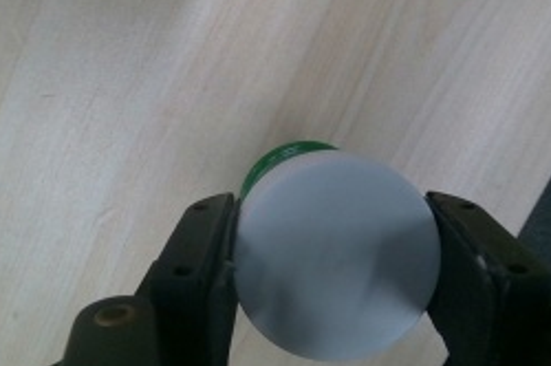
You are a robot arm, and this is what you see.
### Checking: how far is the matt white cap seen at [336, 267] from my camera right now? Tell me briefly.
It's about 9.1 cm away.

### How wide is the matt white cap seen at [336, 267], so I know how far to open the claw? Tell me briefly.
Somewhere near 4.0 cm.

